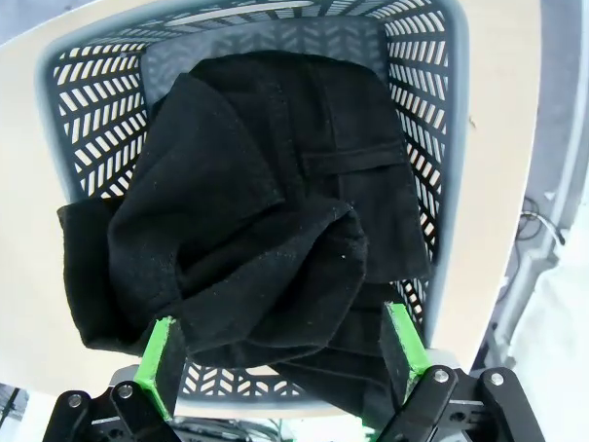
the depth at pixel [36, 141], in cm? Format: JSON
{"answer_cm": 28.7}
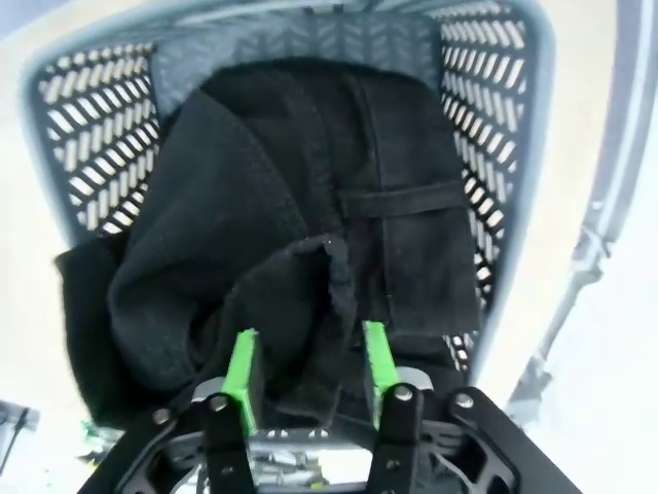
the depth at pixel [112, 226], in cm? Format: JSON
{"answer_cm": 19.1}
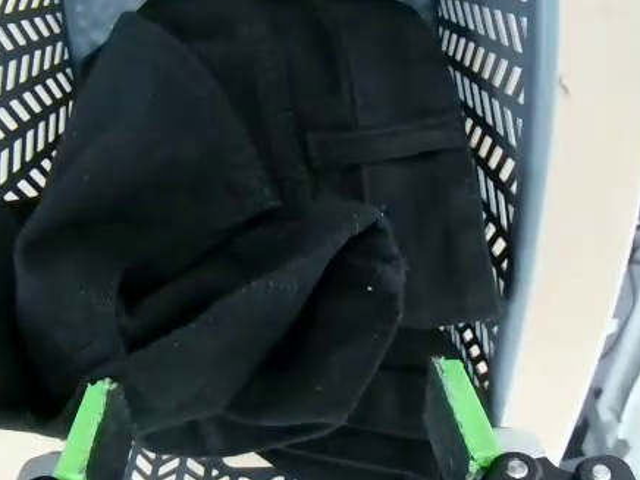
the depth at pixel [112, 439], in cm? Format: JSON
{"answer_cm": 11.0}
